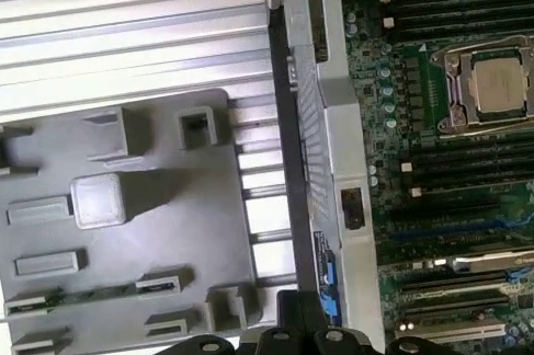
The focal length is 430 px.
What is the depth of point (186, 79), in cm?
37.6
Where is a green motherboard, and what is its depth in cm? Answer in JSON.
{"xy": [484, 78], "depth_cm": 34.8}
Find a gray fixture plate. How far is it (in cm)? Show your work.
Pixel: (192, 232)
Opposite edges: (94, 110), (132, 345)
Size in pixels = sqrt((132 - 94)^2 + (345 - 110)^2) = 238 px
True size: about 20.3 cm
Depth = focal length * true size / size in pixels = 430 * 20.3 / 238 = 36.7 cm
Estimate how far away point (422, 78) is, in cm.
35.6
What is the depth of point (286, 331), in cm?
11.1
